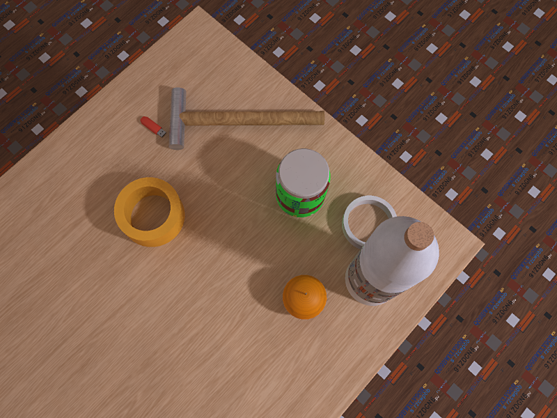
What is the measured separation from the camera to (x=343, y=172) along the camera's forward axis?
0.960m

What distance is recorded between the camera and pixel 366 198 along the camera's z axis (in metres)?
0.921

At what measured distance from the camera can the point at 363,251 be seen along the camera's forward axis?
0.729m

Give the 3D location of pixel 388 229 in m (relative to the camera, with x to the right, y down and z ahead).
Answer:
(0.135, 0.025, 0.666)

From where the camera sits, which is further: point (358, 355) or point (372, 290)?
point (358, 355)

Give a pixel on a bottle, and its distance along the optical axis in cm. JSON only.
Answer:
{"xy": [392, 260], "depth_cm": 65.1}

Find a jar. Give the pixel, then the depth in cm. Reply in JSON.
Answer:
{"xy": [302, 182], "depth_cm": 83.2}

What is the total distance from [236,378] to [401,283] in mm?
337

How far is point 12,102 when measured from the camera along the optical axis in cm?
178.3

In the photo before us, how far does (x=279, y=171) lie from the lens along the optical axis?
0.837 meters

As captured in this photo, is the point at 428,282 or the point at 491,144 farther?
the point at 491,144

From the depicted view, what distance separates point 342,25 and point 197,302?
131.9cm

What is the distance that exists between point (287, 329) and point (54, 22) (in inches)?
59.85

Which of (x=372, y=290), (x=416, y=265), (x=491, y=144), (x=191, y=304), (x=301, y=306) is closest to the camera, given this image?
(x=416, y=265)

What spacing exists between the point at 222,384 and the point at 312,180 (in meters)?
0.350

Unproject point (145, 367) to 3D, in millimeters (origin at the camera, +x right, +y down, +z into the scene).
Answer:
(-211, 252, 861)

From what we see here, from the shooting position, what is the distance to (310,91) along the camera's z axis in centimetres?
181.0

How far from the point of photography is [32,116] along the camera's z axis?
5.806 feet

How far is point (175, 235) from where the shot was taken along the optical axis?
3.007 ft
